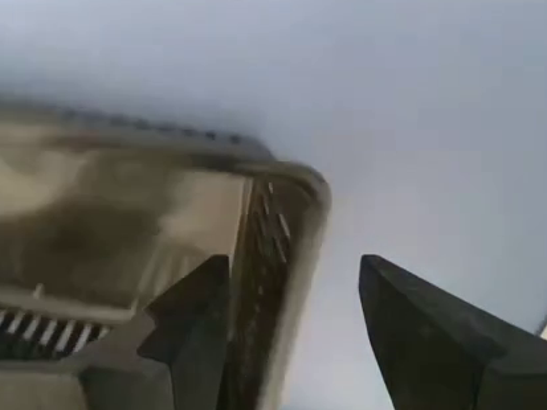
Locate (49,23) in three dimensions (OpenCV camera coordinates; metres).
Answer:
(-0.071, -0.058, 0.131)

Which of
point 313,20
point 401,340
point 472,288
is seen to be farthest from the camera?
point 472,288

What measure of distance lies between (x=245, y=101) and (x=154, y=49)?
33mm

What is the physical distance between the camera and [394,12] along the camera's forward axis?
125 millimetres

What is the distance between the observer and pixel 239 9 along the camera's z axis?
12.6 cm

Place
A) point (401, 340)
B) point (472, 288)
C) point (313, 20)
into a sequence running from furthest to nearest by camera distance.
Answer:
point (472, 288) → point (313, 20) → point (401, 340)

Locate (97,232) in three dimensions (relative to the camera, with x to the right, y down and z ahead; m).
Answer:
(-0.068, 0.010, 0.163)

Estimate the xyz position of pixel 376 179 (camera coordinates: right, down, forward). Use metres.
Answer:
(0.035, -0.009, 0.150)

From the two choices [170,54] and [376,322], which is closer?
[376,322]

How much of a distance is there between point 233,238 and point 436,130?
0.08 m

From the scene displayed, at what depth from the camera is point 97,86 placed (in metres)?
0.14

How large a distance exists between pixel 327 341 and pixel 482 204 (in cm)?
8.5

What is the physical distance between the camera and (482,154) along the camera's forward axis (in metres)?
0.14

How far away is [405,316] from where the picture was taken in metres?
0.08

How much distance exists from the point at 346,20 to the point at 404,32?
17 millimetres

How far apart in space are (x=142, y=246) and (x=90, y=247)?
0.02 m

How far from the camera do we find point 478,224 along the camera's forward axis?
6.16 inches

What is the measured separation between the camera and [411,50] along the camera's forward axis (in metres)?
0.13

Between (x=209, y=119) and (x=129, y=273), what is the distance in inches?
2.93

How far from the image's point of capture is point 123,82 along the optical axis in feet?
0.45

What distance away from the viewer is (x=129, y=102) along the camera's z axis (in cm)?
14.1

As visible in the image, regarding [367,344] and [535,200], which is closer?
[535,200]
